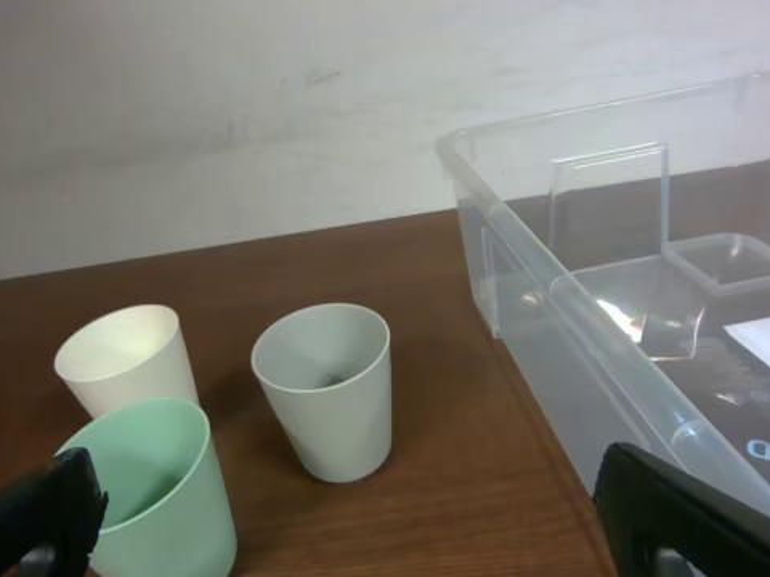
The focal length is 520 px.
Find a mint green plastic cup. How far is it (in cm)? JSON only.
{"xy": [169, 529], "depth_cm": 21.4}
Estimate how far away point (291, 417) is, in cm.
26.8
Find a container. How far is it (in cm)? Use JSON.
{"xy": [664, 207], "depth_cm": 42.9}
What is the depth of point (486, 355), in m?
0.381
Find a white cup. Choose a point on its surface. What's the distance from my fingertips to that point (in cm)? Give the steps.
Where the fingertips would meet: at (349, 473), depth ≈ 9.5 cm
White cup: at (323, 369), depth ≈ 33.2 cm
Forward = object depth − fingertip depth = 33.2 − 9.5 = 23.7 cm
Right of the fingertips ≈ -1.9 cm
Down from the fingertips ≈ 1.7 cm
Distance = √(forward² + right² + down²) = √(23.7² + (-1.9)² + 1.7²) = 23.8 cm
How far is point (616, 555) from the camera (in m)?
0.090
